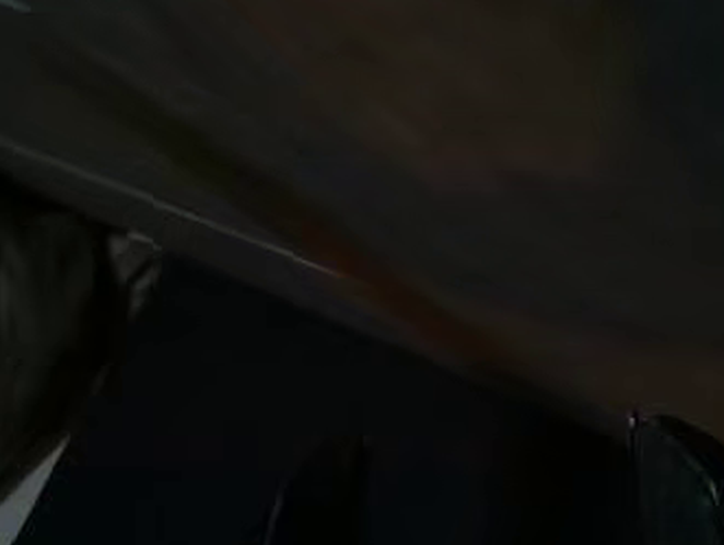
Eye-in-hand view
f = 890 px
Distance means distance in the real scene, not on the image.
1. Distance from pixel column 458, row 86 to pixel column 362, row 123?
50 mm.
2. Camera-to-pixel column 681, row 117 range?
143 mm.
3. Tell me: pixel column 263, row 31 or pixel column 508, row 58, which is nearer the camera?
Pixel column 508, row 58.
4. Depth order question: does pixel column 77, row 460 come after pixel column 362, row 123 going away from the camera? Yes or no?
Yes.
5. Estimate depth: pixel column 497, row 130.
182 mm.
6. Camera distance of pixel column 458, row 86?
174 mm.
